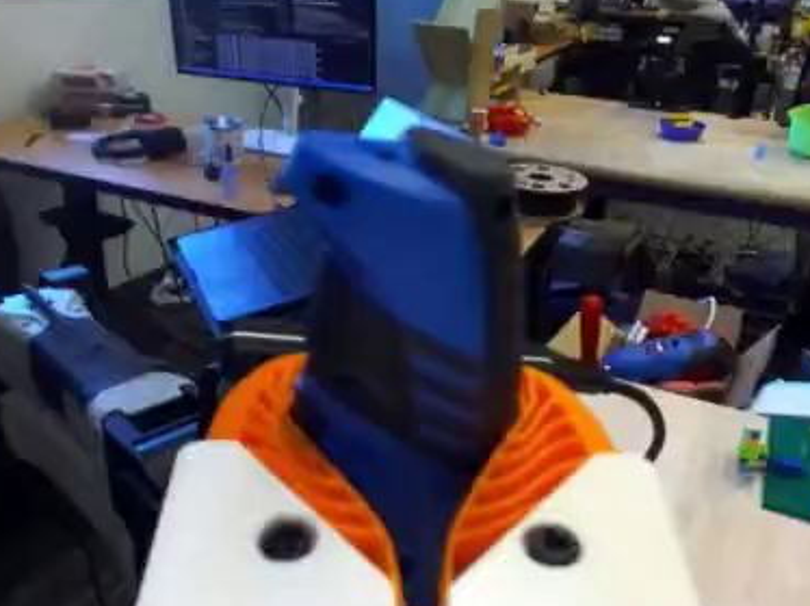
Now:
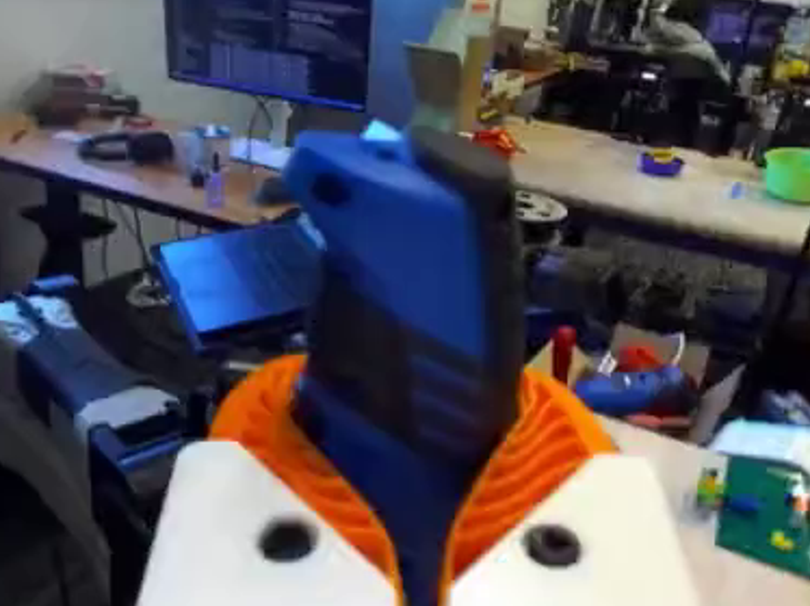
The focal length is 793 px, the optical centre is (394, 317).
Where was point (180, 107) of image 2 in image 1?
[191, 100]
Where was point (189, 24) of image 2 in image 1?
[195, 16]
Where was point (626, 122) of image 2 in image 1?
[643, 88]
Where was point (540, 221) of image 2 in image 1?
[561, 193]
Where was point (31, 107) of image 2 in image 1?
[43, 109]
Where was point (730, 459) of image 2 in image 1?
[772, 420]
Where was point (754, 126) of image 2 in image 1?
[775, 87]
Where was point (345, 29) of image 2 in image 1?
[351, 9]
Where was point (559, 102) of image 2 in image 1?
[573, 75]
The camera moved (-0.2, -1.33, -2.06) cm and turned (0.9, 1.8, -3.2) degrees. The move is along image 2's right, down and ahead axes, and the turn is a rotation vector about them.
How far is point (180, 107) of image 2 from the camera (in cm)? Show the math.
In image 1: (191, 100)
Lens distortion: small
With the camera's turn undone = (191, 100) rotated by (-0.9, -1.8, 3.2) degrees = (177, 100)
Parallax in y = 100 − 107 = -7 px, too small to triangulate
Depth ≈ 300.9 cm
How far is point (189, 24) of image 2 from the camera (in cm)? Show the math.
In image 1: (195, 16)
Lens distortion: small
With the camera's turn undone = (195, 16) rotated by (-0.9, -1.8, 3.2) degrees = (186, 16)
Parallax in y = 16 − 24 = -8 px, too small to triangulate
Depth ≈ 201.1 cm
